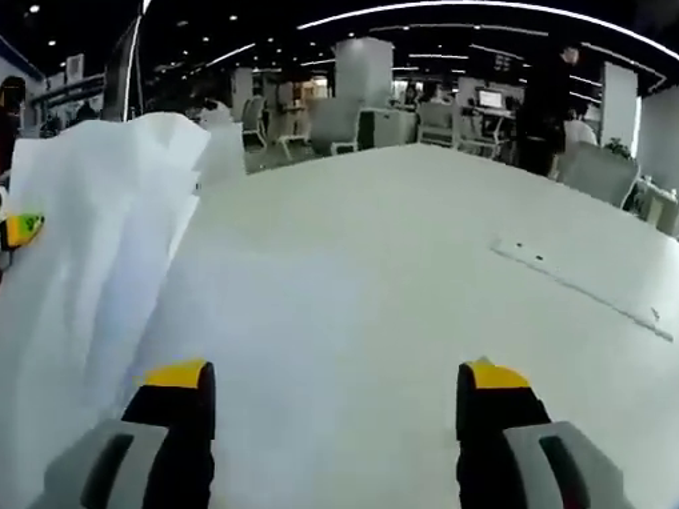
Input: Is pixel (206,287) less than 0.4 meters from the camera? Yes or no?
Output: yes
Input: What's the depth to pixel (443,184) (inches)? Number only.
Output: 19.8
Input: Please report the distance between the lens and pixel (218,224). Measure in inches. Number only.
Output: 13.4
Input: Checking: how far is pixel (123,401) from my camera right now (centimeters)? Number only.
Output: 12.2
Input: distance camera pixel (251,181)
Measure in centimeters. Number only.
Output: 49.4
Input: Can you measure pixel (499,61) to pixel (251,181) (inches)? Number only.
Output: 110.1
